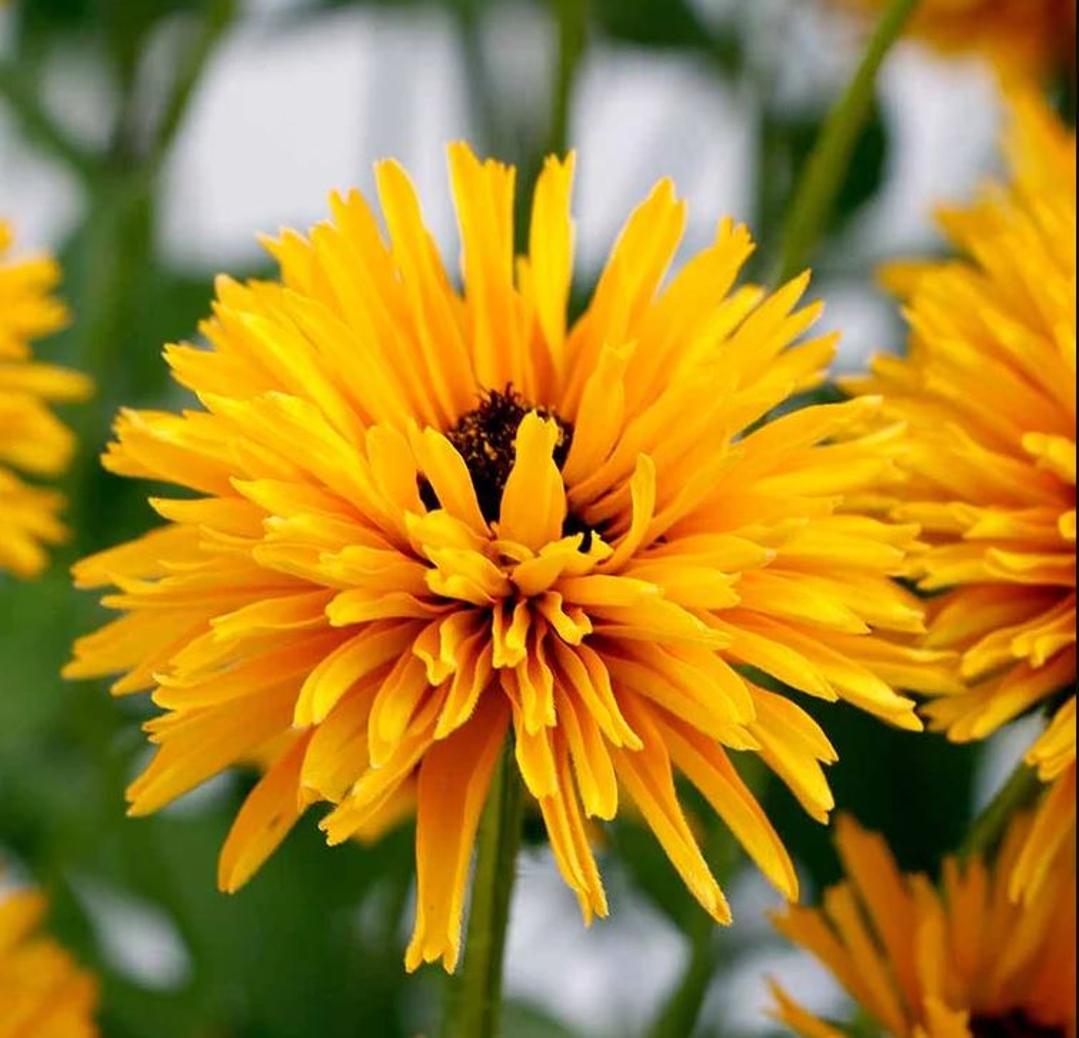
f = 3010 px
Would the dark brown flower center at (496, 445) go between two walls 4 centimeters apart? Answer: Yep.
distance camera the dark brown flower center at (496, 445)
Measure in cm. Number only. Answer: 34
